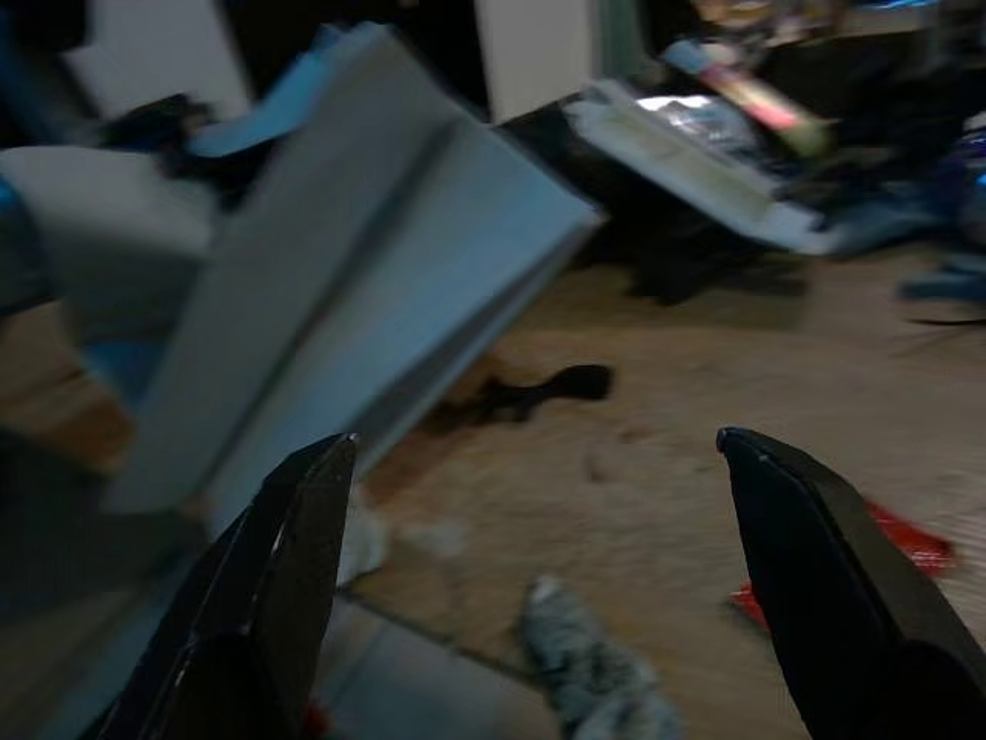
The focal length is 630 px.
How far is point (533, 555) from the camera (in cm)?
23.9
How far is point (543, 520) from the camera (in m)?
0.252
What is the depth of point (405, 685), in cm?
20.7
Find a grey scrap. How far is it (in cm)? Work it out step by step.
Pixel: (578, 662)
Opposite edges: (546, 695), (626, 649)
Apparent size = √((626 - 546)² + (695 - 649)²) = 92 px
Physical size ≈ 2.9 cm
Depth = focal length × physical size / apparent size = 630 × 2.9 / 92 = 19.9 cm
